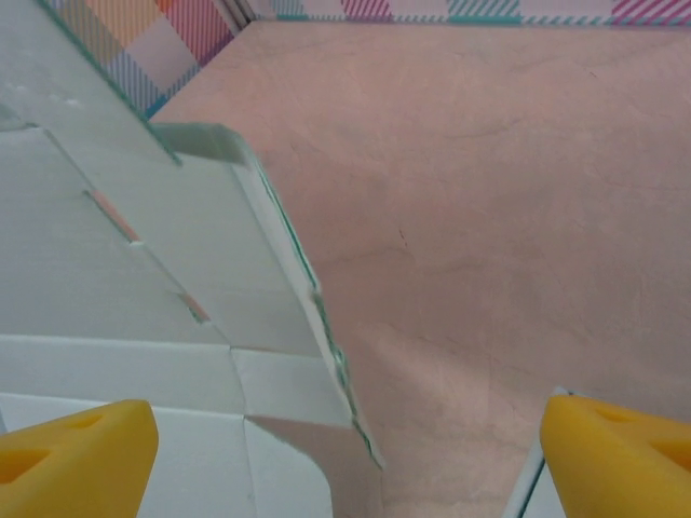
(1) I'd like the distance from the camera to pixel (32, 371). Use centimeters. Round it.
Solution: 19 cm
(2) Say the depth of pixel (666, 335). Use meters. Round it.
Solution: 0.22 m
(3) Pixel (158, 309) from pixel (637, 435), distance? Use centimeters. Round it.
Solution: 14 cm
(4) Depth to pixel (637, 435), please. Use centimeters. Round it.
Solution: 7 cm
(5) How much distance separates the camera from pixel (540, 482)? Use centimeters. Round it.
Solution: 18 cm
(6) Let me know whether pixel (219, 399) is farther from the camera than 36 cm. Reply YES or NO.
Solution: NO
